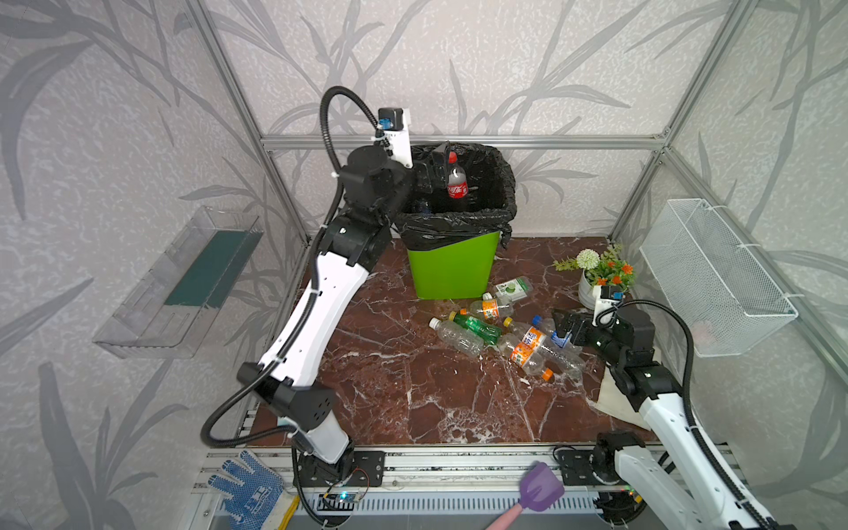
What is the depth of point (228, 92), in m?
0.84
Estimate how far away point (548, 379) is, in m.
0.87
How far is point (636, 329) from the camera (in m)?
0.57
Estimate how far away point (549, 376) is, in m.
0.86
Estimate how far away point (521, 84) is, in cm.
87.5
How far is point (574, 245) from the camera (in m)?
1.22
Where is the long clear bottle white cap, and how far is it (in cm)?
(452, 333), 92.1 cm
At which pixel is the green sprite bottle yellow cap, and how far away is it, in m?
(490, 333), 0.916 m
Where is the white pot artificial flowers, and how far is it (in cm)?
(607, 269), 95.8 cm
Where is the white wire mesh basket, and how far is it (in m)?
(710, 300), 0.807 m
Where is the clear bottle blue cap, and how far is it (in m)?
(548, 343), 0.915 m
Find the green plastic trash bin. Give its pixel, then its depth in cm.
(460, 268), 94.5 cm
